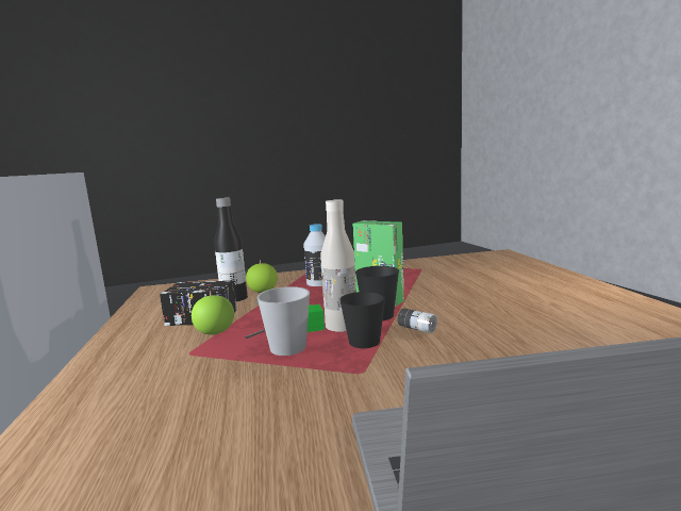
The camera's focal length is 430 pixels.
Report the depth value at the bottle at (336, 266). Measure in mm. 746
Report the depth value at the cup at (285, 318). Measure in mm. 667
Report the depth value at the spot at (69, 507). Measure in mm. 403
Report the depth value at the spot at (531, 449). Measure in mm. 252
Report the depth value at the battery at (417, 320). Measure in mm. 742
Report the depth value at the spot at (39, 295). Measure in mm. 814
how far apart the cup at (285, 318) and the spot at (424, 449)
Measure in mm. 447
